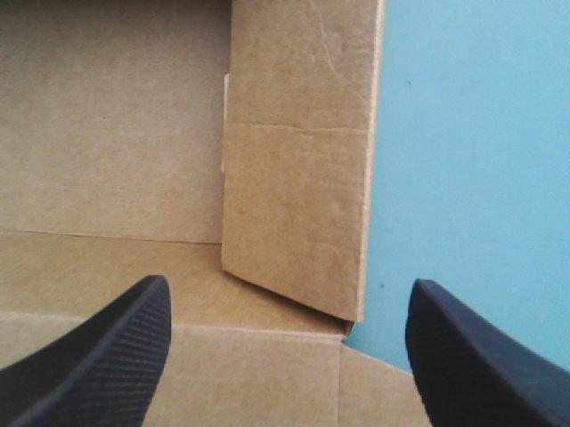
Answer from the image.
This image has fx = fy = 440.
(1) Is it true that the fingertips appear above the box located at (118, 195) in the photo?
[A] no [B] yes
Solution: A
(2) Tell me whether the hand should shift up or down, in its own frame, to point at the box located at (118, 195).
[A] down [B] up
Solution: A
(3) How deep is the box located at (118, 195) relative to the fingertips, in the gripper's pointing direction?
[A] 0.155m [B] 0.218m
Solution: B
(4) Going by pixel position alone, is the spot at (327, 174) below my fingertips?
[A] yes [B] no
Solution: B
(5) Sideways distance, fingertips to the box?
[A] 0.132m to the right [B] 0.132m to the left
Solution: B
